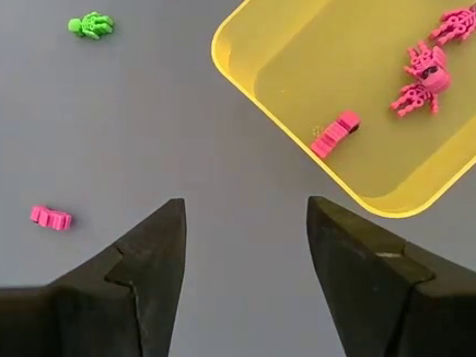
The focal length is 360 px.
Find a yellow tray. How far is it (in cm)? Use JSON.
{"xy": [314, 39], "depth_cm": 23.0}
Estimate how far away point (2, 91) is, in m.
0.302
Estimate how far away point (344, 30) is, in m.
0.226
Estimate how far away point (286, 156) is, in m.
0.227
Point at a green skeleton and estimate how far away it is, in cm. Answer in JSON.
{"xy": [93, 26], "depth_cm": 27.1}
